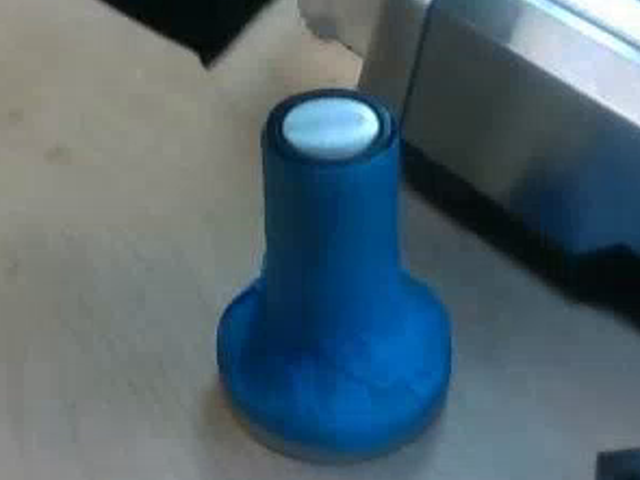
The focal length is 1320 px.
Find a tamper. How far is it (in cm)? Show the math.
Pixel: (330, 294)
Endpoints: (335, 90), (335, 455)
Apparent size = 455 - 90 = 365 px
True size ≈ 7.4 cm
Distance from the camera = focal length · true size / apparent size = 1320 · 7.4 / 365 = 26.8 cm
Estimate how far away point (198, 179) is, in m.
0.342
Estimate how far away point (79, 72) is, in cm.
37.6
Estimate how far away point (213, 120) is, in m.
0.358
